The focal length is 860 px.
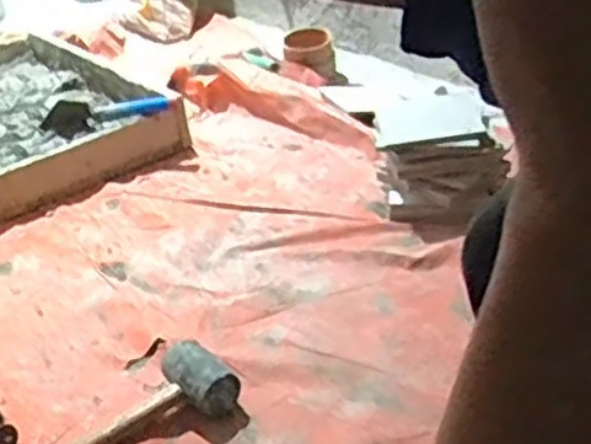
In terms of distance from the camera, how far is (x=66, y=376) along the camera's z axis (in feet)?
3.66

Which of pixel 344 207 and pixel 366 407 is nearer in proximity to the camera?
pixel 366 407

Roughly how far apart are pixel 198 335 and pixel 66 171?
54.5 centimetres

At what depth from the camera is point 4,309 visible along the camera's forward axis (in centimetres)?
127.2

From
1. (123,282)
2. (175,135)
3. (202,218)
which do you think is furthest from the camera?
(175,135)

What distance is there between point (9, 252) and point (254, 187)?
454 millimetres

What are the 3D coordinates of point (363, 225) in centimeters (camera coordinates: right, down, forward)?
(11.0, 0.6, 141.4)

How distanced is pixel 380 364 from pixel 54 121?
90.1 centimetres

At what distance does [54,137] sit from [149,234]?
1.190ft

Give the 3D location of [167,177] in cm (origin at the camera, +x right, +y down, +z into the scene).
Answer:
(-24.1, -8.4, 160.9)

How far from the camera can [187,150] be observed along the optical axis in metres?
1.69

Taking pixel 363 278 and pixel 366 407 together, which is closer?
pixel 366 407

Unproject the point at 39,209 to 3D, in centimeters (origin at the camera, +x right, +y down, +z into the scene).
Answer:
(-46.8, -2.3, 154.6)

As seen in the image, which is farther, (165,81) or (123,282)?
(165,81)

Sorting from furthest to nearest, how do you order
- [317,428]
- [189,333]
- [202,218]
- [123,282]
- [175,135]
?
[175,135]
[202,218]
[123,282]
[189,333]
[317,428]

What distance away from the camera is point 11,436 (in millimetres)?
1010

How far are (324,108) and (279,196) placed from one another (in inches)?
11.85

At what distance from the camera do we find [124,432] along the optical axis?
1.00 metres

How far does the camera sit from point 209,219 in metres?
1.45

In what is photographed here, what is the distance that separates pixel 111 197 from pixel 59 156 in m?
0.12

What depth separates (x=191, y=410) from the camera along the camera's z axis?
39.96 inches

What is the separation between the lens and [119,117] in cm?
167.1

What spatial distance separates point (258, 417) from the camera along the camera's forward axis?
1.02 m
